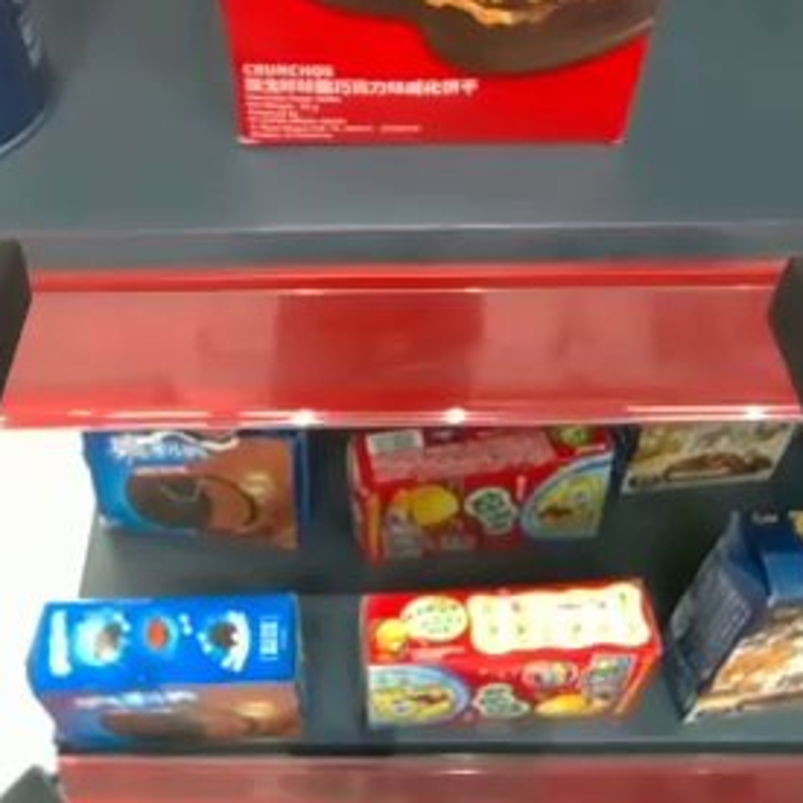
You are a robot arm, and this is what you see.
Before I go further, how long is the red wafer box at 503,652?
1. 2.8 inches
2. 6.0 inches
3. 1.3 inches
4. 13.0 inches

2

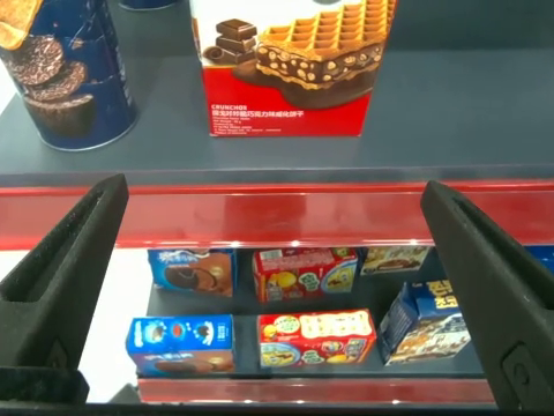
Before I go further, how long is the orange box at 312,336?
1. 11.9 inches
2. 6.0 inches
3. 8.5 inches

2

